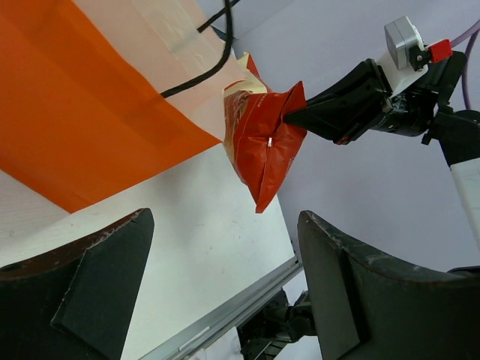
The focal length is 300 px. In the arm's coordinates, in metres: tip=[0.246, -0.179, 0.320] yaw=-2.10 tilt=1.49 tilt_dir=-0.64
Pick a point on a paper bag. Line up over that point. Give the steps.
Paper bag: pixel (82, 127)
Going straight down, the gripper lands at: (4, 289)
Error right in the image ~ -0.037 m, after correcting for the viewing angle (in raw pixels, the point is right of the landing spot)
Error up in the image ~ 0.102 m
Image right, in the arm's axes = (cos(yaw), sin(yaw)) = (cos(-2.10), sin(-2.10)) = (-0.505, -0.863)
Image up, in the arm's axes = (-sin(yaw), cos(yaw)) = (0.863, -0.505)
Move = error right * image right + error up * image up = -0.037 * (-0.505, -0.863) + 0.102 * (0.863, -0.505) = (0.107, -0.020) m
New position = tip + move = (0.246, -0.179) + (0.107, -0.020) = (0.353, -0.199) m
Length of the move = sqrt(0.107**2 + (-0.020)**2) = 0.109 m
Lined up already (within 0.02 m)? 0.109 >= 0.02, so no
